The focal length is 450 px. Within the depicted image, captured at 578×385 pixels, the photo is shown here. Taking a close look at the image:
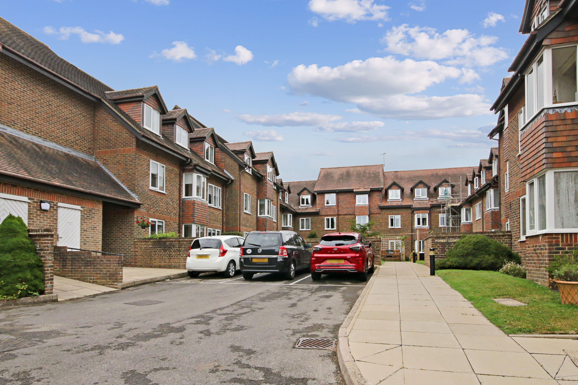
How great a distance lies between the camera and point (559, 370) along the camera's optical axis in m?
4.47

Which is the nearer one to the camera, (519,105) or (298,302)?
(298,302)

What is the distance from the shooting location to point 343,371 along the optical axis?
15.8ft

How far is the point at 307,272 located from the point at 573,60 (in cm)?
1248

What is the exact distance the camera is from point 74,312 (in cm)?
896

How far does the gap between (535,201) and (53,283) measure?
12.1 m

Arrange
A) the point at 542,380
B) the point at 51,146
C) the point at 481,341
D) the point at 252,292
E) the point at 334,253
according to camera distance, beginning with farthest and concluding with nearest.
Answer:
the point at 51,146 > the point at 334,253 > the point at 252,292 > the point at 481,341 > the point at 542,380

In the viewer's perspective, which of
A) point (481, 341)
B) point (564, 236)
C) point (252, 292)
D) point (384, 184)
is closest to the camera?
point (481, 341)

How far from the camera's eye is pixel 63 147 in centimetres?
1861

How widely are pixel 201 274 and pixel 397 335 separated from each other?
13.8 m

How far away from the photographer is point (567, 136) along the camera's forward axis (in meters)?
10.0

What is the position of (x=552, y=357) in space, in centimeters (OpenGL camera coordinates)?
(295, -185, -491)

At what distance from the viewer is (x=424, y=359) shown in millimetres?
5010

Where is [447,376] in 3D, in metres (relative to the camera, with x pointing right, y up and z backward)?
(1.60, -1.85, -4.43)

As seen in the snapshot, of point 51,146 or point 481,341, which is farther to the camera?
point 51,146

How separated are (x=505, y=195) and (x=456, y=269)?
756 cm

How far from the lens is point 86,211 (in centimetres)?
1708

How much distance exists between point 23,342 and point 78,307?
349 cm

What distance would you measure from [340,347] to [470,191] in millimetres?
36082

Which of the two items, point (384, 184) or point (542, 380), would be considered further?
point (384, 184)

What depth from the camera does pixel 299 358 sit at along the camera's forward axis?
5.50 meters

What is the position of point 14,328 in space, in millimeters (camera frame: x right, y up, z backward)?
(-4447, -2206, -7310)

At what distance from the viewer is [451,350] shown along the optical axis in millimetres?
5355
